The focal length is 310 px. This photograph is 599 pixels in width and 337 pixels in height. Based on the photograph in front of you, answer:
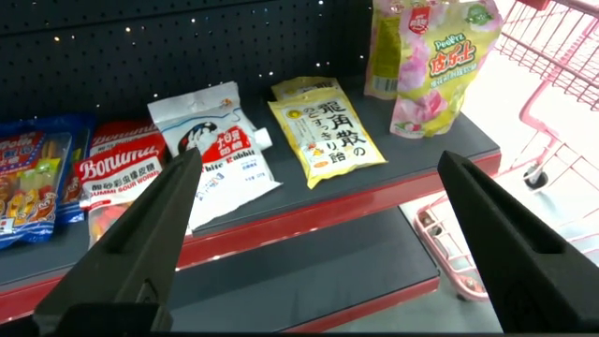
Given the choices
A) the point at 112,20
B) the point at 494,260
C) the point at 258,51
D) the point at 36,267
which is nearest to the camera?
the point at 494,260

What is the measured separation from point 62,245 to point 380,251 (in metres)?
0.662

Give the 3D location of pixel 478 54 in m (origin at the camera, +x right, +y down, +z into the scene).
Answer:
(0.268, -0.176, 0.455)

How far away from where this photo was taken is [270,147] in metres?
0.491

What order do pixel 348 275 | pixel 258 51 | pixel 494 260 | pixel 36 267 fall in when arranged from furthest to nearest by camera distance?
pixel 348 275 → pixel 258 51 → pixel 36 267 → pixel 494 260

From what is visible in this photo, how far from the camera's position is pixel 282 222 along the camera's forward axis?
427mm

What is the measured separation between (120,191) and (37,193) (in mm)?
110

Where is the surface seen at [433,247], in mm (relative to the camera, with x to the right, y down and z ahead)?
(340, 188, 774)

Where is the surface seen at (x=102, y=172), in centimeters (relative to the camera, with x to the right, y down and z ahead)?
(-26.3, -0.1, 40.9)

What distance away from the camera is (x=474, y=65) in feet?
1.515

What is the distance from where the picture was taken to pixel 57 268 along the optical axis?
361mm

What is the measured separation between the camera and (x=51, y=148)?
455 mm

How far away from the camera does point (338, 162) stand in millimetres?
452

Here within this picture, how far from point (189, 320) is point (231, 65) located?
547 millimetres

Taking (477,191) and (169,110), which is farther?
(169,110)

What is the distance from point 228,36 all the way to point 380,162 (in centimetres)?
32.2

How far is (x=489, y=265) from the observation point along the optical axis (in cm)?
9.3

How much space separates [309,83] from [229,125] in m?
0.206

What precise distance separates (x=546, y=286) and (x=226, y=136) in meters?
0.419

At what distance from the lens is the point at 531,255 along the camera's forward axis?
0.250 ft

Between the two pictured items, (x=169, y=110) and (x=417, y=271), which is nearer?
(x=169, y=110)

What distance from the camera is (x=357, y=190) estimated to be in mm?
449
